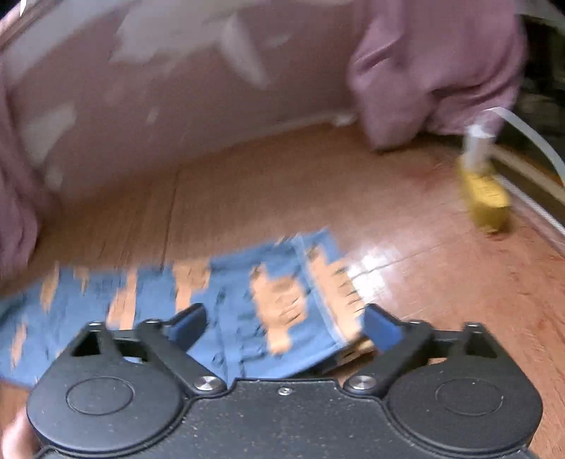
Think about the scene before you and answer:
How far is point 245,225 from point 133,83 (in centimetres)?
49.0

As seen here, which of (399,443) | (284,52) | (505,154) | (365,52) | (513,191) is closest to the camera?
(399,443)

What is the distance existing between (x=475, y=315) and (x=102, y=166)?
805 mm

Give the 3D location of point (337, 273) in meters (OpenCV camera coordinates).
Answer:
(0.045, 0.027, 0.246)

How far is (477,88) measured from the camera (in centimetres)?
38.9

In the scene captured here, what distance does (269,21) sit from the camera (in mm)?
470

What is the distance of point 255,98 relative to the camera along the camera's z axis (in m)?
0.59

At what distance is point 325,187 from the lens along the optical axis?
0.40 metres

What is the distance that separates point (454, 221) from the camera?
0.978ft

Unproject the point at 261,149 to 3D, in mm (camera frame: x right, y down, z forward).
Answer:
(-61, -208, 556)

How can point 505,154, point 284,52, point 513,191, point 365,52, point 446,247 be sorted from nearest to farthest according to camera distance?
1. point 446,247
2. point 513,191
3. point 505,154
4. point 365,52
5. point 284,52

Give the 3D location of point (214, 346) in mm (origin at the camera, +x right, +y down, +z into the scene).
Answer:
(-66, 89, 215)

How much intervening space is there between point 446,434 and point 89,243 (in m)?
0.56

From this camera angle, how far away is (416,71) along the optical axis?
0.41 m

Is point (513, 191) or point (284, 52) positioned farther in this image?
point (284, 52)

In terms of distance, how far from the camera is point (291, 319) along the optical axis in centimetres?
22.2

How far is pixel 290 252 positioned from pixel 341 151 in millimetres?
296

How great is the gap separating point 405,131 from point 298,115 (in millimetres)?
310

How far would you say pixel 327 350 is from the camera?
0.19 meters

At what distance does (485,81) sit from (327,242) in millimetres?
536

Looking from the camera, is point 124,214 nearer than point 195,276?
No

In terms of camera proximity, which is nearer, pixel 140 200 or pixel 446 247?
pixel 446 247

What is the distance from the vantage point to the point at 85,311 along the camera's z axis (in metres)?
0.28
